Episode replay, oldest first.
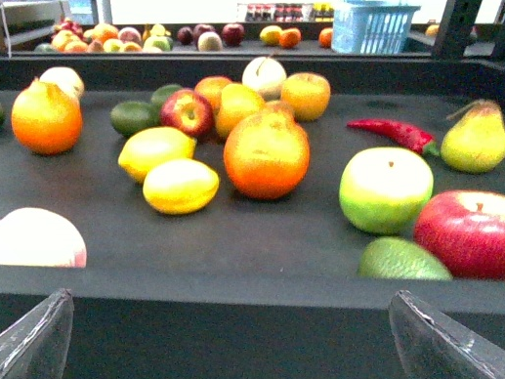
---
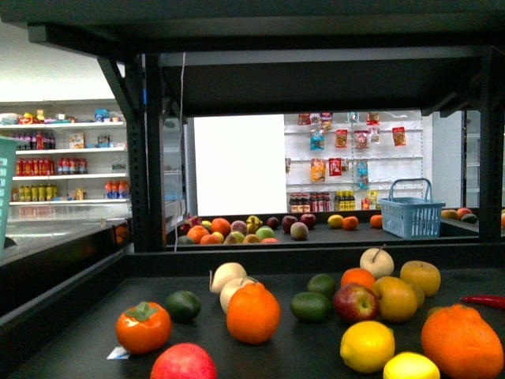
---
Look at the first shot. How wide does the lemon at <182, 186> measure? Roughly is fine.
About 8 cm.
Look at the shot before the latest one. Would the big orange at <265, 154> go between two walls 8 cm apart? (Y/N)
N.
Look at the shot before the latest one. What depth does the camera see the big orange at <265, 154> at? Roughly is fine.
About 40 cm.
